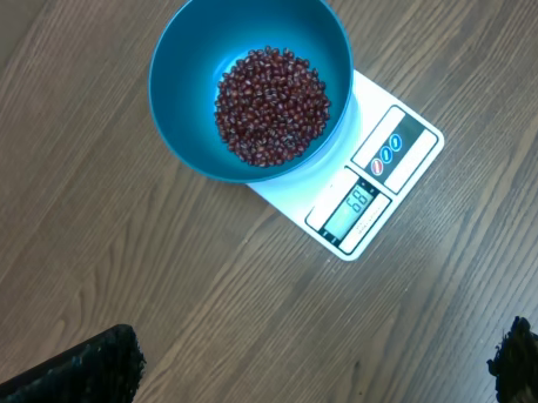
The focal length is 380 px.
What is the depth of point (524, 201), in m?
0.357
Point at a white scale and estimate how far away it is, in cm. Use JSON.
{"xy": [340, 195], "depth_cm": 36.4}
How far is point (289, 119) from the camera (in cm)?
34.8
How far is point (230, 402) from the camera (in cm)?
38.6
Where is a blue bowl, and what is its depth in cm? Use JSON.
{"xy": [220, 28], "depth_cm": 33.8}
